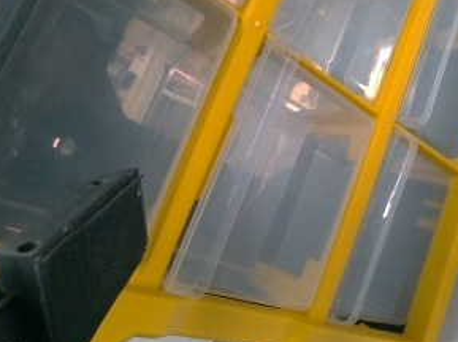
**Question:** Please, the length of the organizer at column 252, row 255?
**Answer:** about 11.4 cm

